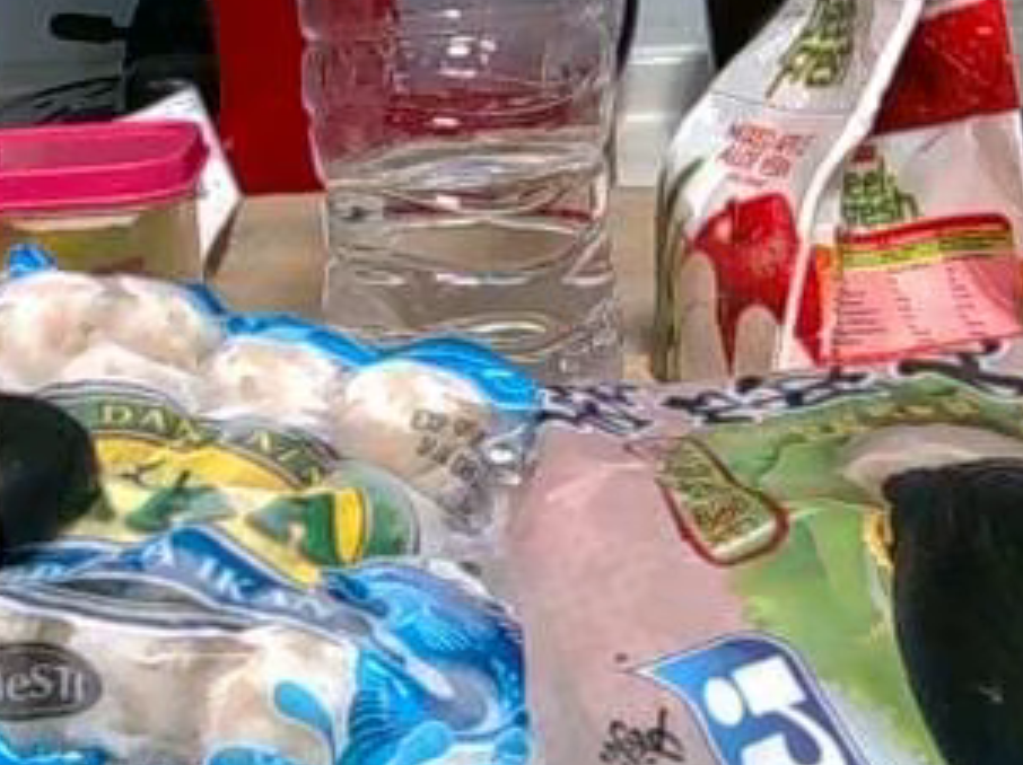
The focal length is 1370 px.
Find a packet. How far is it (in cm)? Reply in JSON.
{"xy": [845, 184], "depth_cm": 27.0}
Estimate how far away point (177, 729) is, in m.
0.153
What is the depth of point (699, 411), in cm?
22.2
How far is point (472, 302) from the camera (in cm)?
27.1
